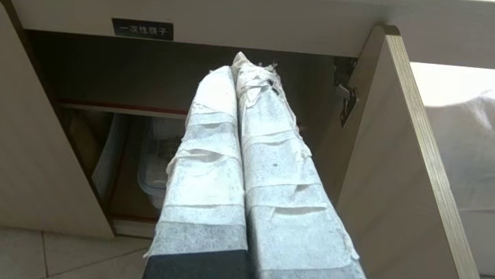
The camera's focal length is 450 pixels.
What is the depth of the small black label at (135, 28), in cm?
51.8
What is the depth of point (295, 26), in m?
0.472
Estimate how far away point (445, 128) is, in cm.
73.6
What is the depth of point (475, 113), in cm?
71.8
